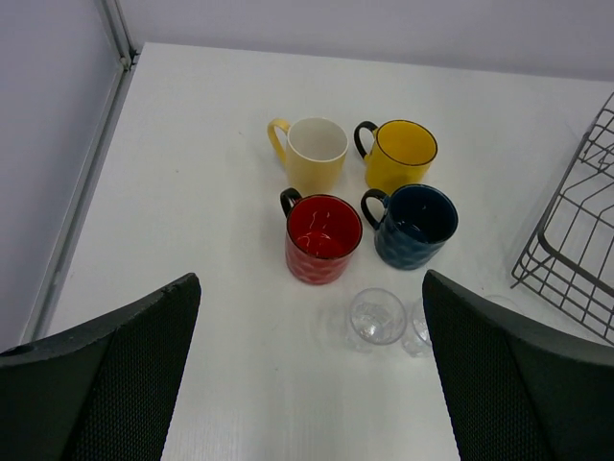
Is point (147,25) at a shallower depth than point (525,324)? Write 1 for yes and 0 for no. 0
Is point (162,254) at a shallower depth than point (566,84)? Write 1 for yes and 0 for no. 1
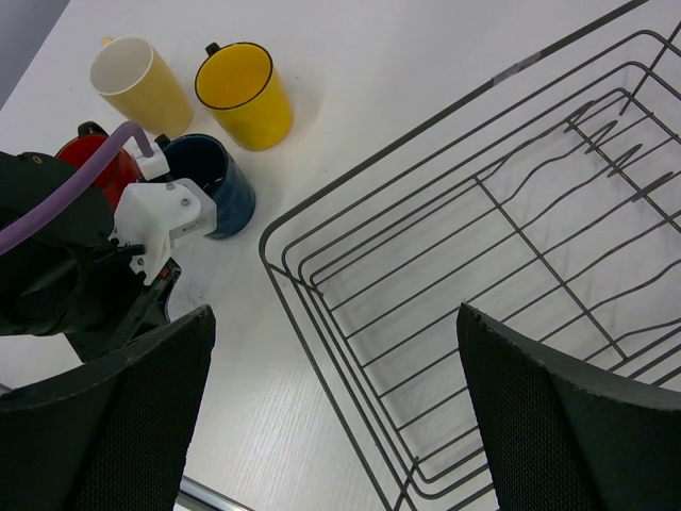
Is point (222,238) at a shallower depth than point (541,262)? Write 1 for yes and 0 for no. 0
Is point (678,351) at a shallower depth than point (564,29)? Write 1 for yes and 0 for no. 1
